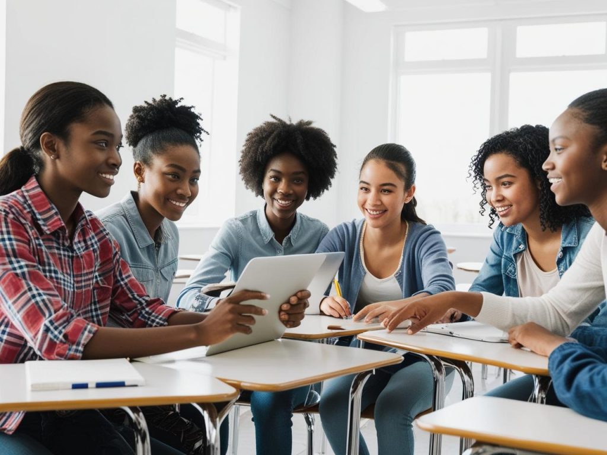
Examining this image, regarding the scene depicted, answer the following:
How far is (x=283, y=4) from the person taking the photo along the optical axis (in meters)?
8.11

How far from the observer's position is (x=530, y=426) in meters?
1.21

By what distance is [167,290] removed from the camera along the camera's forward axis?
8.14ft

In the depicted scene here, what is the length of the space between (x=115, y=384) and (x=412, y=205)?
1752 mm

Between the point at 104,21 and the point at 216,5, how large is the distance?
2.04 m

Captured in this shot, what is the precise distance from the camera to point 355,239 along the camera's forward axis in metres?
2.75

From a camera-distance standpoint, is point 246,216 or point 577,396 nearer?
point 577,396

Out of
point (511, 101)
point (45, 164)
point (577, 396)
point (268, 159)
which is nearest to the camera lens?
point (577, 396)

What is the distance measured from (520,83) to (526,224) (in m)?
5.92

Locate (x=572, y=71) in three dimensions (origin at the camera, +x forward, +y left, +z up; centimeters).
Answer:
(767, -293, 170)

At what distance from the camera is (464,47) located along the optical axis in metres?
8.09

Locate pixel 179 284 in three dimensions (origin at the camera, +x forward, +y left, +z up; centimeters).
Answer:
(591, 104, -48)

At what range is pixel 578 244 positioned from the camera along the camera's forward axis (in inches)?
88.4

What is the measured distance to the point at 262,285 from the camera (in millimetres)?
1721

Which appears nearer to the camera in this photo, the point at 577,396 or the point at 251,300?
the point at 577,396

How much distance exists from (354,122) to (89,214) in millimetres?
6852

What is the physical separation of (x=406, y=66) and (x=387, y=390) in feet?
22.0

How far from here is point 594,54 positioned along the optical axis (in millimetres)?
7551

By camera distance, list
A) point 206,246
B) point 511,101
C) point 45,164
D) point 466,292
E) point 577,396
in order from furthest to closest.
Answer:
point 511,101 > point 206,246 > point 466,292 > point 45,164 > point 577,396

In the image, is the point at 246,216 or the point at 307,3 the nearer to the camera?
the point at 246,216

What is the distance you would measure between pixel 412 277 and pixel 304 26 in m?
6.22

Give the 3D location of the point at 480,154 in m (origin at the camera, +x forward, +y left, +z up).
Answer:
(2.60, -0.65, 0.27)

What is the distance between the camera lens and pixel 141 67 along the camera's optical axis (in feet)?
18.4
